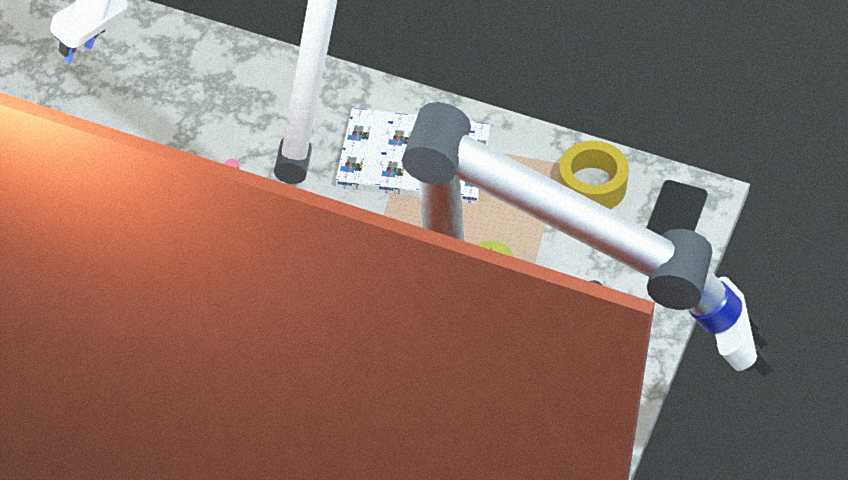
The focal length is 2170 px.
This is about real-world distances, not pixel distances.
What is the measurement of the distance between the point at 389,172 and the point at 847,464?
1106 mm

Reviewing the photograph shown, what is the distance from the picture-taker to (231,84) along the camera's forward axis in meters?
3.701

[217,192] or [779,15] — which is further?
[779,15]

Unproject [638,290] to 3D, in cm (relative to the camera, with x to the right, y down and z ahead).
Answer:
(33.9, 8.0, 343.7)

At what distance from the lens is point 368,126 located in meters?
3.621

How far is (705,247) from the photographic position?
290.9 centimetres

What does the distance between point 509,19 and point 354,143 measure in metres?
1.219

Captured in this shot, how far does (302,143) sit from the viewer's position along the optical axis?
3.323 m

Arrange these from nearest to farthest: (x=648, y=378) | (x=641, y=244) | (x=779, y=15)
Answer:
(x=641, y=244) → (x=648, y=378) → (x=779, y=15)

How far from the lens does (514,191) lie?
2.859 m

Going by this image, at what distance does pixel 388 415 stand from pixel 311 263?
0.333 meters

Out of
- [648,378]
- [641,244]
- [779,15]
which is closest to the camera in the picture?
[641,244]

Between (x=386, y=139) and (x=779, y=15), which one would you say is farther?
(x=779, y=15)

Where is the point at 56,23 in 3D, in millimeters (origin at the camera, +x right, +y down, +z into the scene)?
(-531, -313, 3141)

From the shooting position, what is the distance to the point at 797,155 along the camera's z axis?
14.765 ft

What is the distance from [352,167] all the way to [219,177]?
0.687 meters

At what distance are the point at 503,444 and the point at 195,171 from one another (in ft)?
2.007

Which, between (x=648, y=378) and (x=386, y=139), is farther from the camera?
(x=386, y=139)

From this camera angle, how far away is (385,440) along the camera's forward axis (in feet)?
10.657

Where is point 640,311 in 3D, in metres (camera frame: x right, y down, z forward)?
(0.275, 0.091, 2.761)

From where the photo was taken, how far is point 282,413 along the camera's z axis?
330.6 cm

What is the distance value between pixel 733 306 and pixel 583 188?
0.607 metres

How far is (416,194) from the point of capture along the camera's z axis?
3.546 meters
